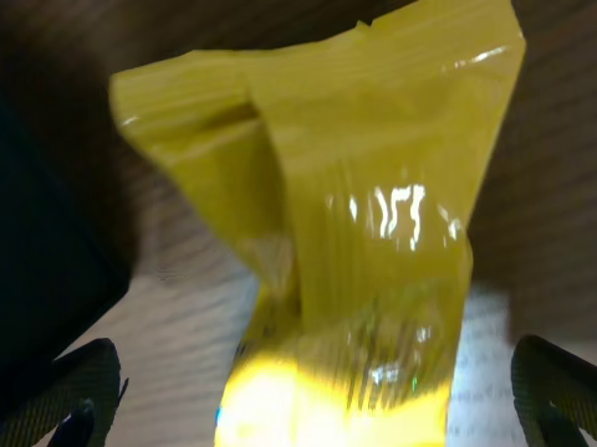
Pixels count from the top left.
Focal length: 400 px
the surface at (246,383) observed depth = 8.3 cm
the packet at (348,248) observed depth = 5.9 cm
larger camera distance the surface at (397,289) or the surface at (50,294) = The surface at (50,294)
